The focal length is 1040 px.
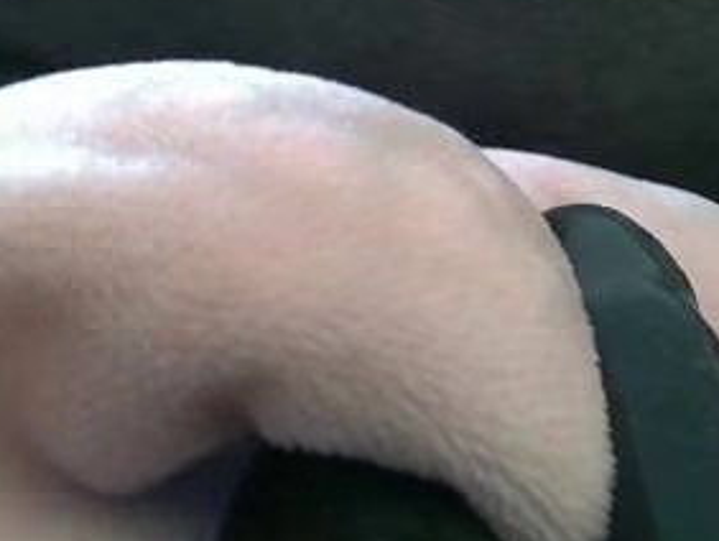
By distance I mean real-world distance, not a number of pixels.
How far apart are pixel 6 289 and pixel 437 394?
25 mm

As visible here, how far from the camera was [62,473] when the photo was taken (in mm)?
61

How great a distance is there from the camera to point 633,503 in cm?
5.7

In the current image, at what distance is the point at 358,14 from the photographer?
0.494 metres

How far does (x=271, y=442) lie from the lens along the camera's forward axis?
0.198 feet

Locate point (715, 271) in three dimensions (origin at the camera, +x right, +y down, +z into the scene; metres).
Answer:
(0.035, 0.000, 0.105)

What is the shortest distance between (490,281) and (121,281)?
0.021 m

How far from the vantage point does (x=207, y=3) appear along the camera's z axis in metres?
0.507

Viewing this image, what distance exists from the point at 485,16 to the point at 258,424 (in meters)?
0.448

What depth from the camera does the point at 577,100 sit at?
49.4 cm

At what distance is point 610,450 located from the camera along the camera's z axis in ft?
0.196

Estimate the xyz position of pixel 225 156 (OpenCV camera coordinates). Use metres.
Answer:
(-0.008, -0.007, 0.062)

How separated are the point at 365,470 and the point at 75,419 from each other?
0.017 m

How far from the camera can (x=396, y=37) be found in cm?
49.5

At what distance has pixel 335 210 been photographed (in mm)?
59

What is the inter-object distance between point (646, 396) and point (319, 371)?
20mm

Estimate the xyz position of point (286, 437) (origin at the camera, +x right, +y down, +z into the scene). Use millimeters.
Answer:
(-4, 9, 59)
